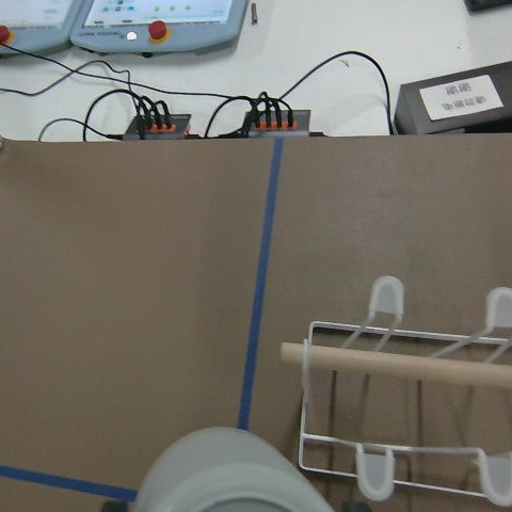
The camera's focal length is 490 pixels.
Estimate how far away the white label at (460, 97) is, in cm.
54.4
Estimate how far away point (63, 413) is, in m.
0.502
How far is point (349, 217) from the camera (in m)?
0.517
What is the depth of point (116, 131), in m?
0.771
